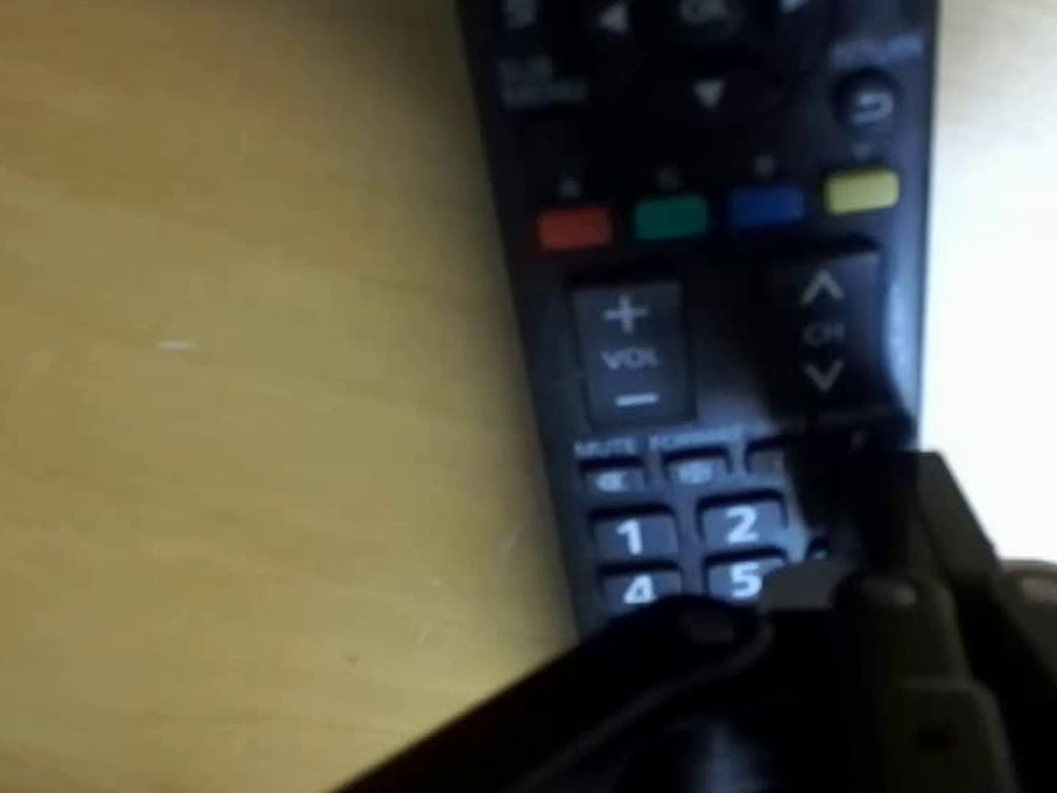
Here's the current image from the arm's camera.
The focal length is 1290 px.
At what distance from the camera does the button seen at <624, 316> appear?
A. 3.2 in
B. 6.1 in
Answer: B. 6.1 in
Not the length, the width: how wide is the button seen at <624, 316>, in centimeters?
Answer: 1.3 cm
